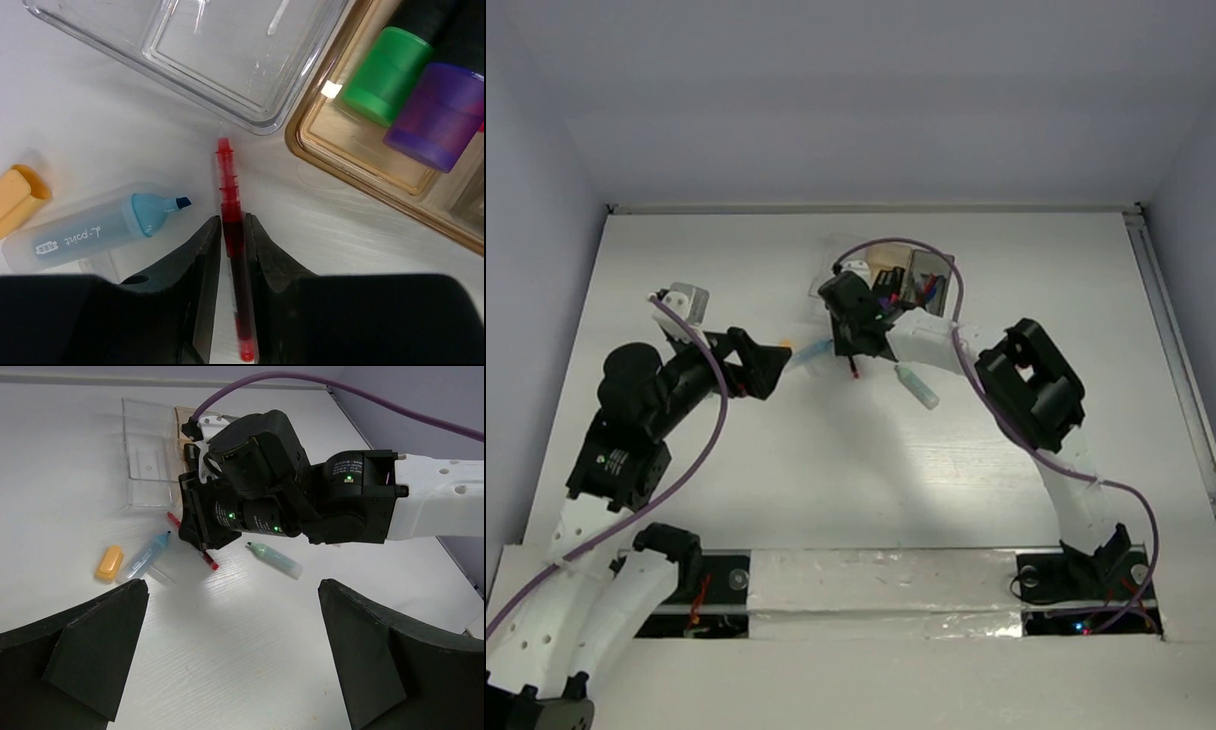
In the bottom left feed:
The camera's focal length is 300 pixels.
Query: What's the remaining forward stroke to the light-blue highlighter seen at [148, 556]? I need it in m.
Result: The along-axis distance from the fingertips to the light-blue highlighter seen at [148, 556] works out to 0.165 meters.
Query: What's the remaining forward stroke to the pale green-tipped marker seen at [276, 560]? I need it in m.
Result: The along-axis distance from the fingertips to the pale green-tipped marker seen at [276, 560] works out to 0.213 meters.
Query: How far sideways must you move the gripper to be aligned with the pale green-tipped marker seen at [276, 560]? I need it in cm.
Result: To line the gripper up with the pale green-tipped marker seen at [276, 560], it needs to move 5.9 centimeters to the right.
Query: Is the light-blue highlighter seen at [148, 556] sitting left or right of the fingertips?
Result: Relative to the gripper, the light-blue highlighter seen at [148, 556] is on the left.
